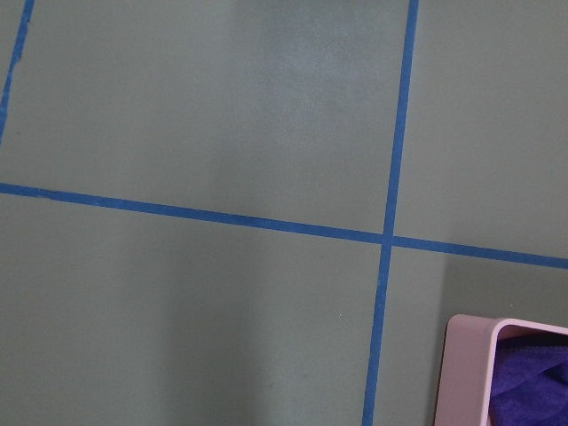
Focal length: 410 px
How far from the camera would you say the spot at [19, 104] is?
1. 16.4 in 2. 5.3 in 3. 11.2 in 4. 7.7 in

1

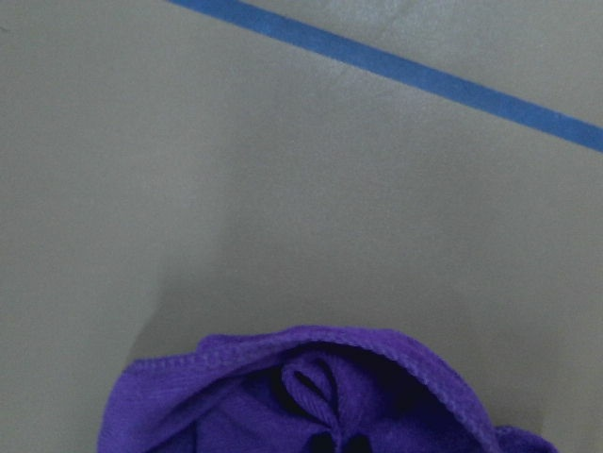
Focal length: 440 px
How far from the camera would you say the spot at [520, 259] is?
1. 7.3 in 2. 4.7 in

1

